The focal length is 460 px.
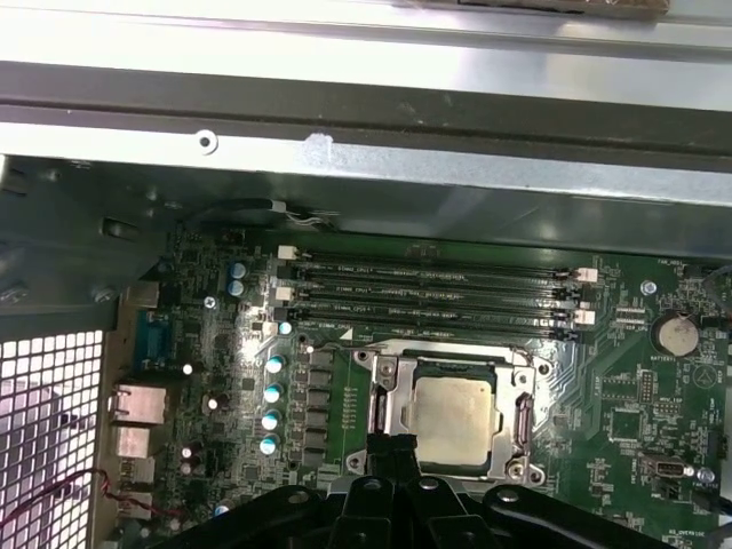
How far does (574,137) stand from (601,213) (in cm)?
7.7

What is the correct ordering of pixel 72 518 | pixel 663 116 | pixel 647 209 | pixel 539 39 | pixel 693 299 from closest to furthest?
pixel 663 116 < pixel 647 209 < pixel 72 518 < pixel 693 299 < pixel 539 39

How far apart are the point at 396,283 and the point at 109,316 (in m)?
0.14

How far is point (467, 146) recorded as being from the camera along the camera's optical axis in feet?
0.29

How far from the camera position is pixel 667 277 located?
23.5cm

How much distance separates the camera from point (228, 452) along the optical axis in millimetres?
236

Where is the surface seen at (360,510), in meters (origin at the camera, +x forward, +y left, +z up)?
(0.100, 0.001, -0.051)

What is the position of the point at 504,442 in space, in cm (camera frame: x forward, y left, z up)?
(22.7, -7.1, -8.2)

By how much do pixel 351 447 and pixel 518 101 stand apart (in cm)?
19.4

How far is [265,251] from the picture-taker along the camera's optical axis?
239 mm

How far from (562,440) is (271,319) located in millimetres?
163

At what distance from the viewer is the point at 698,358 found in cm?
23.4

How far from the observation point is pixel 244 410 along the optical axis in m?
0.24

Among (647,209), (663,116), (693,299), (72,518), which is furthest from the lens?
(693,299)

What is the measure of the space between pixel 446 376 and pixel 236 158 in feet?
0.56

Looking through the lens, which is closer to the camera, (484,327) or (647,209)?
(647,209)

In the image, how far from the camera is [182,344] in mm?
238

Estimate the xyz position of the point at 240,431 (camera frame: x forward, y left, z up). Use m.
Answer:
(0.236, 0.064, -0.079)

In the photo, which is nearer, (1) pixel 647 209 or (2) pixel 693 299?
(1) pixel 647 209

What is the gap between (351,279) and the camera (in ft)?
0.77

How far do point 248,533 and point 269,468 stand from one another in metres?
0.15

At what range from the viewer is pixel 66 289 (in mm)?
152

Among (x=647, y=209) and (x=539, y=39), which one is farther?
(x=539, y=39)
